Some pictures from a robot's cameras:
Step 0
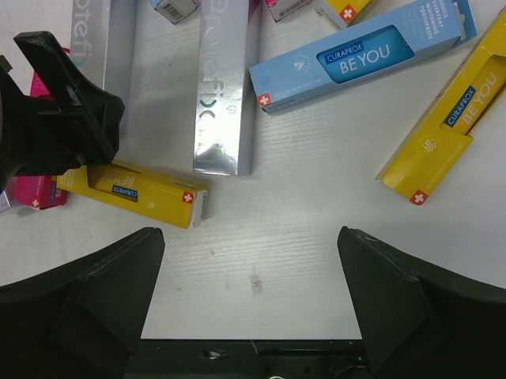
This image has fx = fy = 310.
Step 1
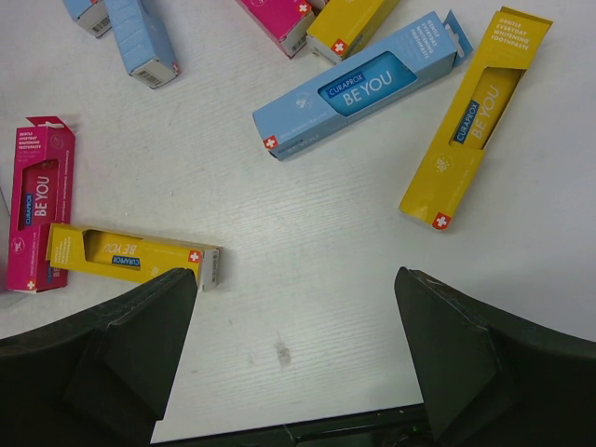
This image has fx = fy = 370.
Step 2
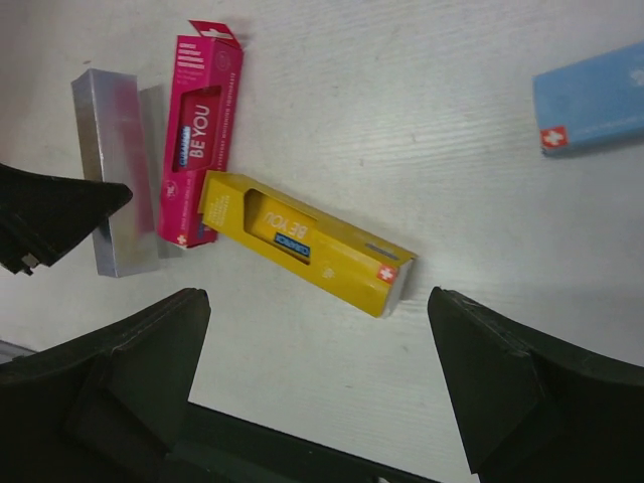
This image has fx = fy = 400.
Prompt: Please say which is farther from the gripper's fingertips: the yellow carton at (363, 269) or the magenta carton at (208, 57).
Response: The magenta carton.

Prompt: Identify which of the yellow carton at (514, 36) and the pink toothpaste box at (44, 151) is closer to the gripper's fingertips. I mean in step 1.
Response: The yellow carton.

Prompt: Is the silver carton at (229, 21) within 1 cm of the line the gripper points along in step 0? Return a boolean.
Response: False

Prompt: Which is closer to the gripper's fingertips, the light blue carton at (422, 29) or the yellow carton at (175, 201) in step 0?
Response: The yellow carton.

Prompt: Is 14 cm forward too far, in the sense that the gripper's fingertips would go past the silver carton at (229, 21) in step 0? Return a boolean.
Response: False

